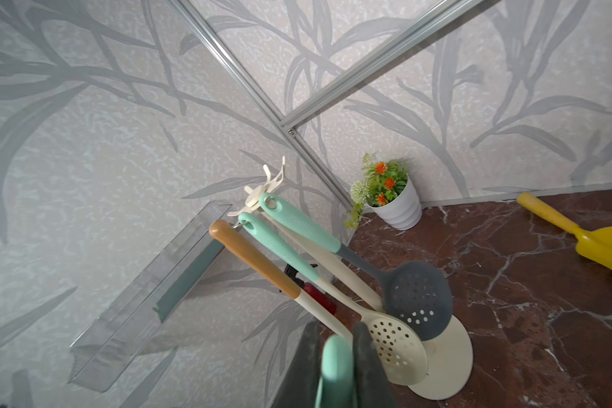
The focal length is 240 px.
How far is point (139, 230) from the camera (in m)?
0.52
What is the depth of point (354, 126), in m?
0.64
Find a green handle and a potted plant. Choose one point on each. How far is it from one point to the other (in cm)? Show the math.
Green handle: pixel (285, 213), depth ≈ 23.9 cm
Potted plant: pixel (385, 190), depth ≈ 60.6 cm
Difference in the image plane ≈ 18.1 cm
Depth difference = 60.6 - 23.9 = 36.7 cm
Straight-line distance = √(difference in the image plane² + depth difference²) = √(18.1² + 36.7²) = 40.9 cm
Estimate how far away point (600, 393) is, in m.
0.28
